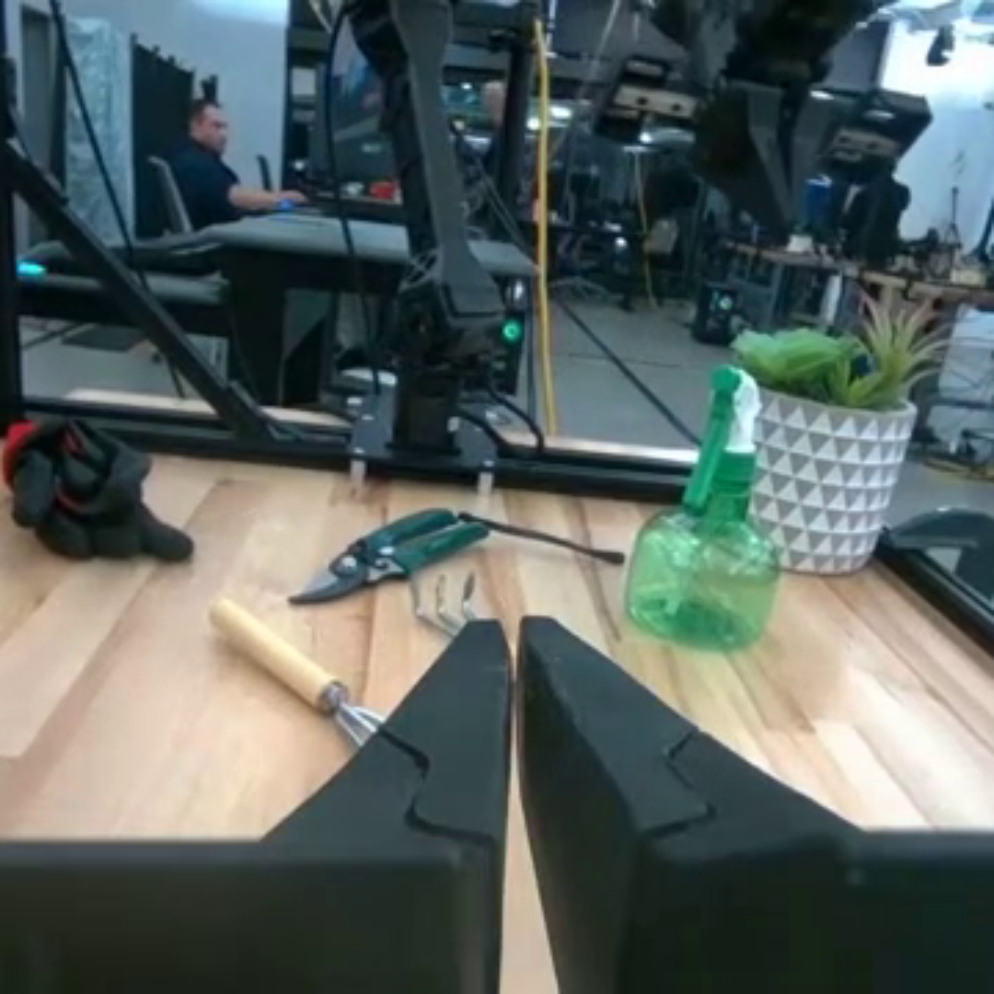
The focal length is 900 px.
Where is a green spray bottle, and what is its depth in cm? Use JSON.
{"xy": [702, 578], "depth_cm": 50.7}
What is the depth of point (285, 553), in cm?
59.4
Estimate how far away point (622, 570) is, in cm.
62.9
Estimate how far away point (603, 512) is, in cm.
73.7
